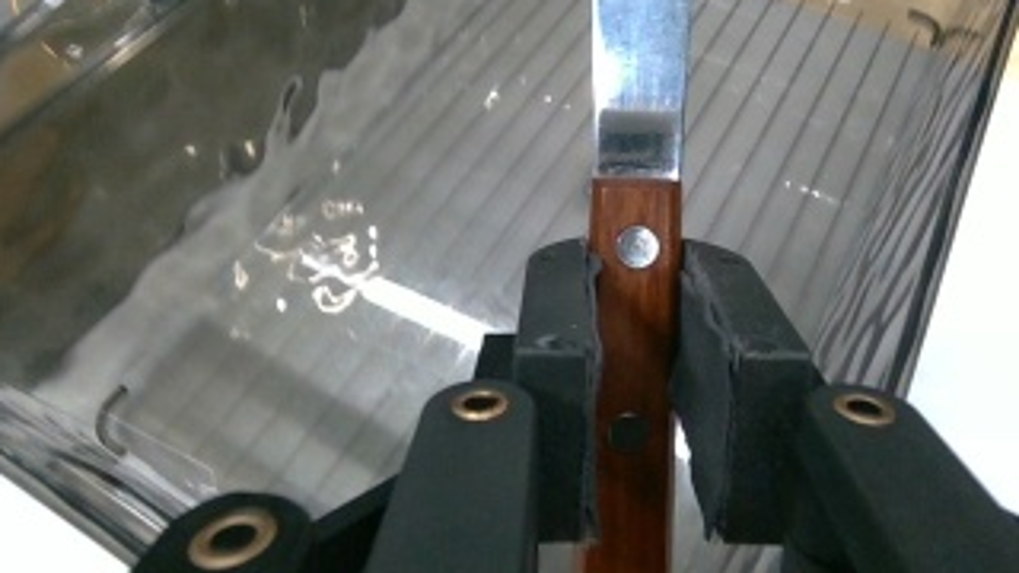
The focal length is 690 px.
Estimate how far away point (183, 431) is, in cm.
17.1
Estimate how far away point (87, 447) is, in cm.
16.5
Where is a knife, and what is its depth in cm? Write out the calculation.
Pixel: (632, 221)
Endpoints: (589, 241), (681, 245)
Apparent size = √((681 − 589)² + (245 − 241)²) = 92 px
Physical size ≈ 1.3 cm
Depth = focal length × physical size ÷ apparent size = 690 × 1.3 ÷ 92 = 9.8 cm
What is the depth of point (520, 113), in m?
0.222
